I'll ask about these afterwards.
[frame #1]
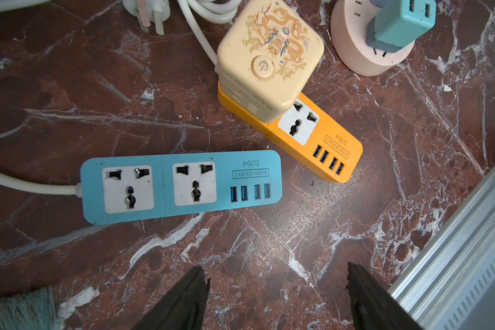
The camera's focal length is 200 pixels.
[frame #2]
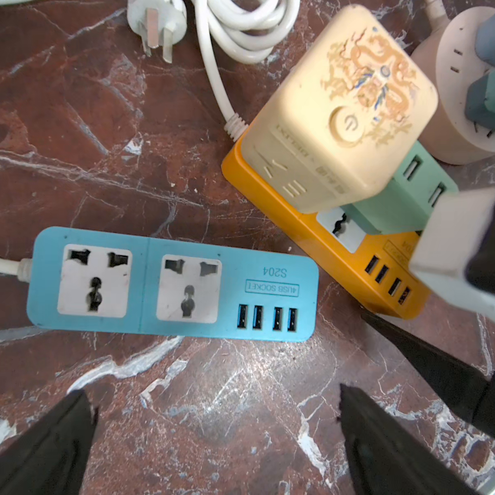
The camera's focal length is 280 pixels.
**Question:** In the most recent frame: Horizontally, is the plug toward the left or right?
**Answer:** Left.

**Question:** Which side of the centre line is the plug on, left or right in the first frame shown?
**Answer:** Left.

